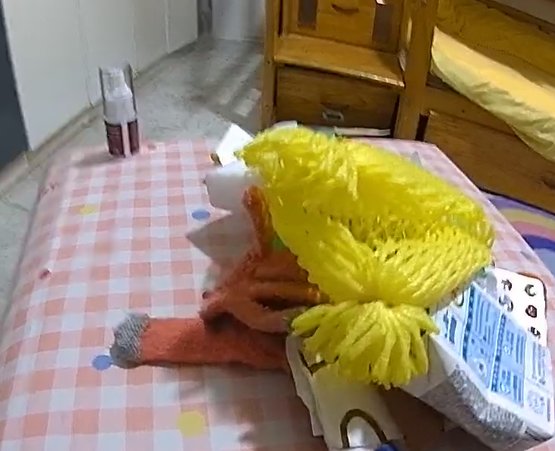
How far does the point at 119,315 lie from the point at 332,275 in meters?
0.151

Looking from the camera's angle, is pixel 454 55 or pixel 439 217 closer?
pixel 439 217

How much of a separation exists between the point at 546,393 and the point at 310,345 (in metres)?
0.147

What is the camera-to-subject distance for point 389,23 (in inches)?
61.51

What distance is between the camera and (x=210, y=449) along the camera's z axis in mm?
211

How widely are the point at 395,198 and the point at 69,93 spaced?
145.1cm

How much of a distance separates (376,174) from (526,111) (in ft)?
4.238

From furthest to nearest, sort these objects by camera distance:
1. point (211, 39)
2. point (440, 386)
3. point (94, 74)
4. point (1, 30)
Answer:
point (211, 39) > point (94, 74) > point (1, 30) > point (440, 386)

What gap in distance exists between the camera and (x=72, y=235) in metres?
0.344

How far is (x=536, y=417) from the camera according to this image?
0.205 metres

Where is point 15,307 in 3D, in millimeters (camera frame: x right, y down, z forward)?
(-184, 53, 290)

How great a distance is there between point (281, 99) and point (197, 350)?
1408 millimetres

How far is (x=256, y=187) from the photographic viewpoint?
26.4 cm

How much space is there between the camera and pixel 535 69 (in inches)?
69.43

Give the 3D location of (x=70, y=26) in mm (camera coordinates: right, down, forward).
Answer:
(-620, -677, 1319)

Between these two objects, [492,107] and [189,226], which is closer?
[189,226]

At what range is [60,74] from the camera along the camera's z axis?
132.5 cm

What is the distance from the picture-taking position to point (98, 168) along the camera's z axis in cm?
43.8

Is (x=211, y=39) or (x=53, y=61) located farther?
(x=211, y=39)

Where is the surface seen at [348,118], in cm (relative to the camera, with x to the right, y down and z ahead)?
(24.7, -36.6, 156.2)

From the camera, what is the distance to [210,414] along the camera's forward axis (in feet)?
0.747

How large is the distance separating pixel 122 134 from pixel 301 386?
1.054 feet

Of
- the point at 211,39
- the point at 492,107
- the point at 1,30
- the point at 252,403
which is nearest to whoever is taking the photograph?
the point at 252,403
